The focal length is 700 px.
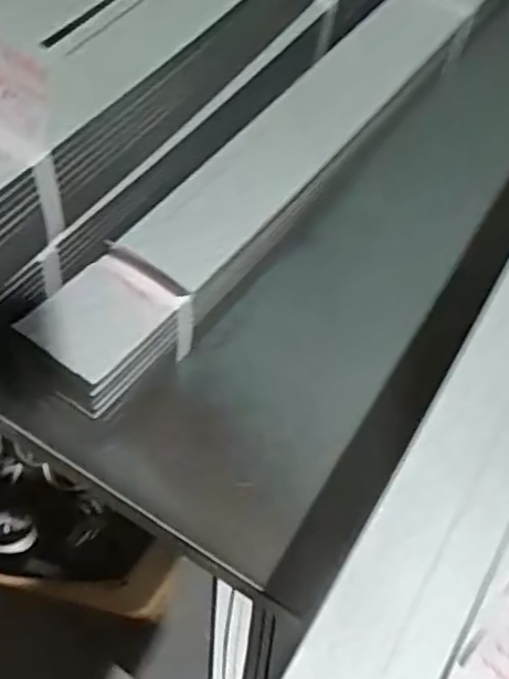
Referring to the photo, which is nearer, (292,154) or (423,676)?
(423,676)

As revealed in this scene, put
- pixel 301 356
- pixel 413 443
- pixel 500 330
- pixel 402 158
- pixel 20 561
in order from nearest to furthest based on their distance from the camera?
1. pixel 413 443
2. pixel 500 330
3. pixel 301 356
4. pixel 402 158
5. pixel 20 561

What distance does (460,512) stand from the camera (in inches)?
19.40

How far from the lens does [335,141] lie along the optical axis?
2.417 ft

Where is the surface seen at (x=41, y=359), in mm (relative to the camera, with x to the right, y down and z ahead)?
(-166, 16, 536)

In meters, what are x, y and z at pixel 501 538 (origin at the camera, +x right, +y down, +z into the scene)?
(0.172, 0.139, 0.486)

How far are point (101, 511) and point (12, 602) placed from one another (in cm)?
28.7

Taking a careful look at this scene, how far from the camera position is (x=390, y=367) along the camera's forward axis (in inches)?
26.31

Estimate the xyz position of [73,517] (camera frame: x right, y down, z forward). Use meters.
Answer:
(-0.292, 0.287, 1.092)

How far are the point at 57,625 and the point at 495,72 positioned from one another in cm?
108.8

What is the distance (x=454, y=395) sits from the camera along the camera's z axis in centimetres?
54.4

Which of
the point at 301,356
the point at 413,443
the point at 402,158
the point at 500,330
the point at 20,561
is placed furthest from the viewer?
the point at 20,561

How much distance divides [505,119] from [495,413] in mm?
481

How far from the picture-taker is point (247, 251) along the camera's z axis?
64.5 cm

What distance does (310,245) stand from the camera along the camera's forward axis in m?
0.722

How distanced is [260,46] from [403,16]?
0.179 meters

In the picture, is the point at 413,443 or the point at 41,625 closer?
the point at 413,443

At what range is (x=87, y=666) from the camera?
1.167m

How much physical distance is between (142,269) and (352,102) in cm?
31.2

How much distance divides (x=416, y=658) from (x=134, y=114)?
47.7 cm

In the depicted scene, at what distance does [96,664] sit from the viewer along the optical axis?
1167mm

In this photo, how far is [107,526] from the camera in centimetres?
108.8

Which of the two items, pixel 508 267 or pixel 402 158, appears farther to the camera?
pixel 402 158
